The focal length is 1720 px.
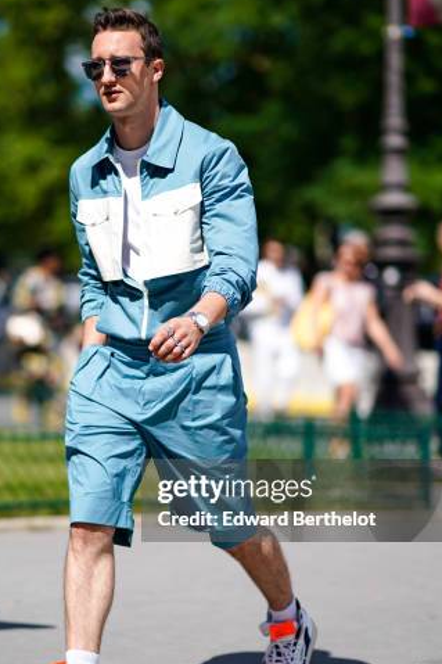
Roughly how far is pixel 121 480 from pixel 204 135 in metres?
1.08

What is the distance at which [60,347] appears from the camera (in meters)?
18.0

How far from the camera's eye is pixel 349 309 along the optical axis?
13.4 m

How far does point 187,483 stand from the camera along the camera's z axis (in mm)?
5114

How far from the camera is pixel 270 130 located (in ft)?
134

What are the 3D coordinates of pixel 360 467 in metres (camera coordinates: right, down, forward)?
(0.85, 0.82, 10.37)

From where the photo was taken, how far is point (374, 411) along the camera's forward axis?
14495mm

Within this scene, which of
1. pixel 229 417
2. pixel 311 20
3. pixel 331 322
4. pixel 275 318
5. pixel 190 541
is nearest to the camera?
pixel 229 417

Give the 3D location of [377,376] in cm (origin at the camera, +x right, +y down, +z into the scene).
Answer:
(134, 38, 1476)

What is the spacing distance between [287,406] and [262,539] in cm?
1052

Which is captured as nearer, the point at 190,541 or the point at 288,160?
the point at 190,541

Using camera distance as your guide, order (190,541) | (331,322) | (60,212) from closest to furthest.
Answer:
(190,541), (331,322), (60,212)

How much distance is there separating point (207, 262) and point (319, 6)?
1281 inches

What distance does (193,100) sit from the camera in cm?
4591

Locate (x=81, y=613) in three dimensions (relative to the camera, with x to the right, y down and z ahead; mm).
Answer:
(-401, 807, 4914)

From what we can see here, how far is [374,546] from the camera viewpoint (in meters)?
9.30

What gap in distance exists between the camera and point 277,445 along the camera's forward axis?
36.4 ft

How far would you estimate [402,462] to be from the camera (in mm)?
10670

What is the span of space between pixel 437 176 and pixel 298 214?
6.80 m

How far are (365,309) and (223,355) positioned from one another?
27.1 feet

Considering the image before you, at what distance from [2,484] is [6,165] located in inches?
1507

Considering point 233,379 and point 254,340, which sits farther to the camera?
point 254,340

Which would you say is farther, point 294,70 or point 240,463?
point 294,70
